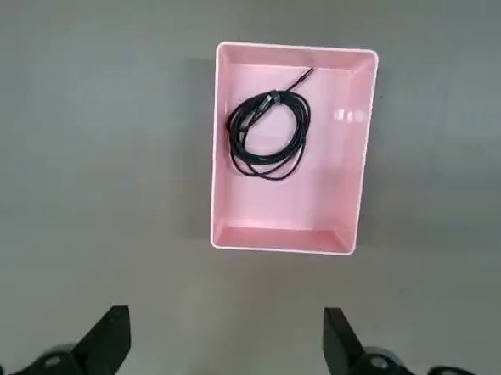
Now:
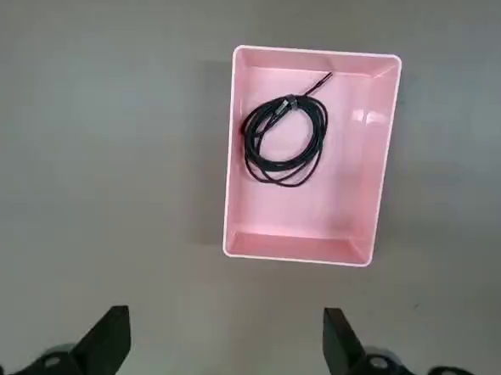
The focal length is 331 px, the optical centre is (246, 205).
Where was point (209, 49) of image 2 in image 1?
[193, 47]
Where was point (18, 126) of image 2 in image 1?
[3, 124]
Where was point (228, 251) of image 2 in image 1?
[216, 243]
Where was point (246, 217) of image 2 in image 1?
[233, 210]
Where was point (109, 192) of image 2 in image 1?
[97, 188]
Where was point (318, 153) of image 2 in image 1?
[301, 147]
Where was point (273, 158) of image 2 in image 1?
[258, 152]
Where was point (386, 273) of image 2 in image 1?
[370, 262]
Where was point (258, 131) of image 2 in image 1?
[243, 126]
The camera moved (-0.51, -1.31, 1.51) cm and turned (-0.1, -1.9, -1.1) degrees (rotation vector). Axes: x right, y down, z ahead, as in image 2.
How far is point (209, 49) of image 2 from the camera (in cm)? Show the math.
Match in image 1: (193, 47)
Lens distortion: small
With the camera's turn undone = (193, 47) rotated by (0.1, 1.9, 1.1) degrees = (207, 46)
Disparity in y = 46 - 49 = -3 px, too small to triangulate
Depth by eye ~ 56.3 cm
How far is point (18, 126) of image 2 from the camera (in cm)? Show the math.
Match in image 1: (3, 124)
Lens distortion: small
With the camera's turn undone = (3, 124) rotated by (0.1, 1.9, 1.1) degrees = (21, 121)
Disparity in y = 121 - 126 = -5 px, too small to triangulate
Depth by eye ~ 60.6 cm
